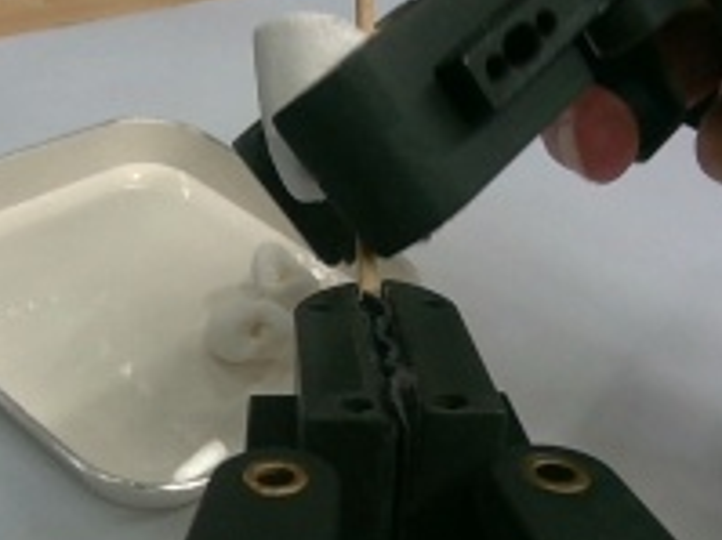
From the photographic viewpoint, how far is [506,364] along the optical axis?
0.295m

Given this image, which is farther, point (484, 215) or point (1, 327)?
point (484, 215)

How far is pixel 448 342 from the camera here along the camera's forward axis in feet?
0.298

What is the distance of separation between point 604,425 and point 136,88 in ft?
0.867

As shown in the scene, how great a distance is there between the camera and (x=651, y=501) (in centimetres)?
26.0

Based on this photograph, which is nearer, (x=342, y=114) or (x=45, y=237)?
(x=342, y=114)

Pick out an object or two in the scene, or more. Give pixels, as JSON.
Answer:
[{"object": "marshmallow", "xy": [299, 45]}]

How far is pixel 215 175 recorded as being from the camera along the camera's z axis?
0.329 metres

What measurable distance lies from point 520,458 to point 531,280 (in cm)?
27.4

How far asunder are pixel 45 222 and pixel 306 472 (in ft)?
0.795

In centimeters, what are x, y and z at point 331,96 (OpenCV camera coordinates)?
(-0.4, -2.2, 10.3)

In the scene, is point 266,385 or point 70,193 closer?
point 266,385

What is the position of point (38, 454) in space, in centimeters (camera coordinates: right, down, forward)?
(-9.0, 5.1, 20.8)

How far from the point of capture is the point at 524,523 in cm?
6.7

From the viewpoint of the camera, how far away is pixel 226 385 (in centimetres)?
24.6

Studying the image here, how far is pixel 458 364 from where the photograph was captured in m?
0.086

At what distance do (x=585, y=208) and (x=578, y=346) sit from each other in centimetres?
11.5

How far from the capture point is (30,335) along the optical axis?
0.240 metres
